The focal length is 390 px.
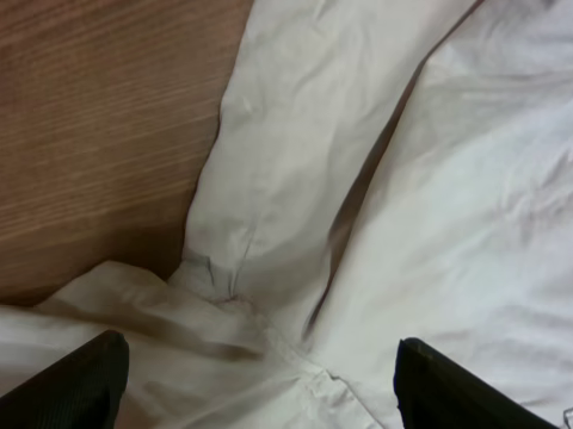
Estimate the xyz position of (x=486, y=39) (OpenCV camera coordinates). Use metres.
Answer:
(0.122, -0.107, 0.243)

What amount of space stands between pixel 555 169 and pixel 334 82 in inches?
5.87

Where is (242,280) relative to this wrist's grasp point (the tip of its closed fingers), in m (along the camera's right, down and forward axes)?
(-0.023, 0.010, 0.164)

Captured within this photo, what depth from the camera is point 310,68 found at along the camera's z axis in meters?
0.260

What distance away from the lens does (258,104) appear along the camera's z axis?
0.842 ft

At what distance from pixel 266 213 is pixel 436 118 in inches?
4.68

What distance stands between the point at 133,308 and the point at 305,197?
0.440 feet

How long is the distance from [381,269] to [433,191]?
0.056m

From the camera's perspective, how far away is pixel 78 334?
0.229m

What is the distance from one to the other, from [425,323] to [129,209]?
0.673 feet

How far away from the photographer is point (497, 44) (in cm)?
24.1

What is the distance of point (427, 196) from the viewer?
23.3cm

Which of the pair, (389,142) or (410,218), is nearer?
(410,218)

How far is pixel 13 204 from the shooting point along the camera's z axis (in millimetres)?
242

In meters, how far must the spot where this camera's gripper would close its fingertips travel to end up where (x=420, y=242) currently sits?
0.169

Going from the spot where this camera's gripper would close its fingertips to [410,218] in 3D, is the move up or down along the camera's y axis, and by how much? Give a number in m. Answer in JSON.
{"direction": "up", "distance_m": 0.032}

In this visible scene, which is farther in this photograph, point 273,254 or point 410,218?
point 273,254

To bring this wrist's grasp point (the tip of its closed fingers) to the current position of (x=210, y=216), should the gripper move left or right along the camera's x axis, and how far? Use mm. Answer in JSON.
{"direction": "left", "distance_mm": 44}

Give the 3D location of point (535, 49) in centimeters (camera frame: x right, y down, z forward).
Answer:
(14.8, -9.9, 23.8)

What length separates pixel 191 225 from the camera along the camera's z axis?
254mm

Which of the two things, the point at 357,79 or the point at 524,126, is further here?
the point at 357,79

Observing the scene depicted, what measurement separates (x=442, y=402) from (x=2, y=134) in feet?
0.934

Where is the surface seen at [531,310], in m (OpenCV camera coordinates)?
(0.163, 0.064, 0.265)

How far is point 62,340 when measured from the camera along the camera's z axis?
0.739 feet

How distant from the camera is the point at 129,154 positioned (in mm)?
249
